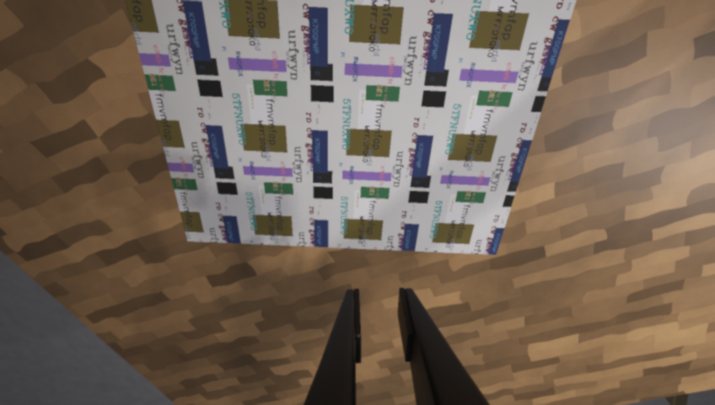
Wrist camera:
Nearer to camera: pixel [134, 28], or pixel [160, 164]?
Pixel [134, 28].
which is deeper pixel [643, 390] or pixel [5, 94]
Pixel [643, 390].
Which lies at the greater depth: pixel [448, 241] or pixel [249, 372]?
Pixel [249, 372].
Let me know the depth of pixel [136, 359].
About 0.403m.
